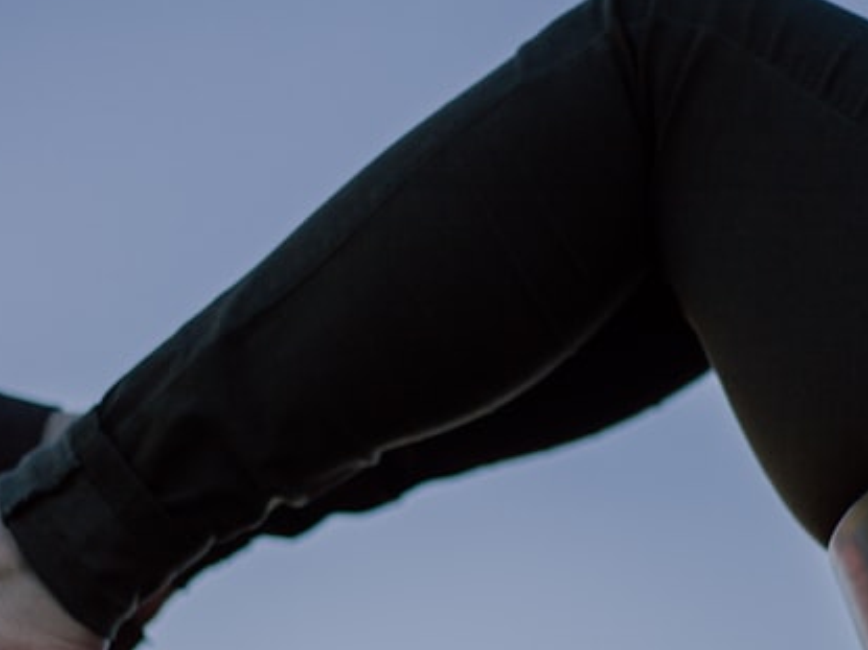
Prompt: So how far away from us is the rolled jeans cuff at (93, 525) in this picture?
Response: about 1.45 m

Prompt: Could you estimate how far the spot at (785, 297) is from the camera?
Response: about 1.37 m

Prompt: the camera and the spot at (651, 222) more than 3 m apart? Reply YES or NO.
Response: NO

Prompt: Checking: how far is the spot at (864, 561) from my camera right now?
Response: about 1.37 m

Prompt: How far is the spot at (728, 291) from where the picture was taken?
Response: about 1.39 m

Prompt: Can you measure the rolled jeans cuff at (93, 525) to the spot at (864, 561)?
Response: about 0.40 m

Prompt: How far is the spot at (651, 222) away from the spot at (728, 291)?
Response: about 0.07 m

